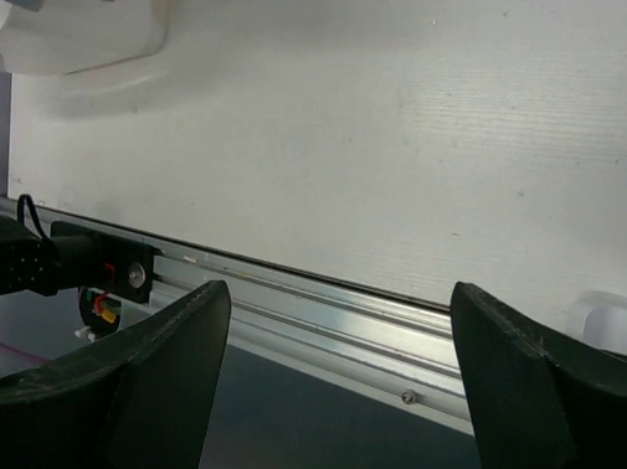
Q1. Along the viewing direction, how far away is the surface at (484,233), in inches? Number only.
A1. 14.1

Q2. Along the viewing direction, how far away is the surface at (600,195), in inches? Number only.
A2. 12.4

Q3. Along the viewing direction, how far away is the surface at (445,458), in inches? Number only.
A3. 15.3

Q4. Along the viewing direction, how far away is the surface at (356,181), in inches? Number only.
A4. 16.4

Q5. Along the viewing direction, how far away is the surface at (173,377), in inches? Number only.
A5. 4.2

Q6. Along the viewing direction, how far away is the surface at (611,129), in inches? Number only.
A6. 12.1

